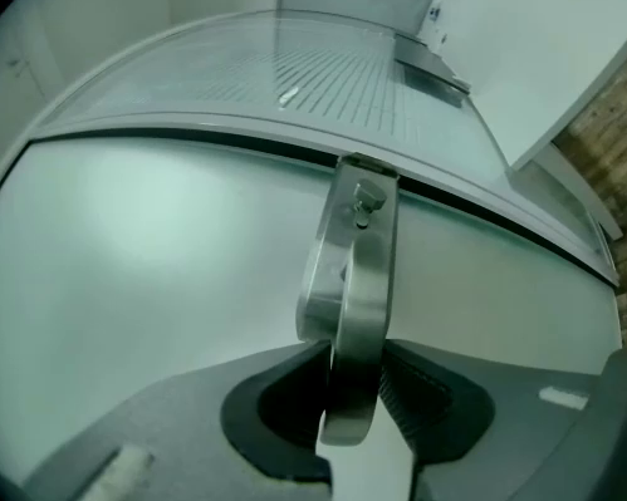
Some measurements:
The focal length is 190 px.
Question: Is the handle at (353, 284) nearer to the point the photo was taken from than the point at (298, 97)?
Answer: yep

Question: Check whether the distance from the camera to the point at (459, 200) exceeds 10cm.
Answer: yep

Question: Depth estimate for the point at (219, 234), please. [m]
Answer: 0.165m from the camera.

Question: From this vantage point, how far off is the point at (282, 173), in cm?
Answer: I'd estimate 20.0cm.

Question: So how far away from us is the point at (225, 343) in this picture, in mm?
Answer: 130mm from the camera.

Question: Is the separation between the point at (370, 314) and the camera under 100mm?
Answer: yep

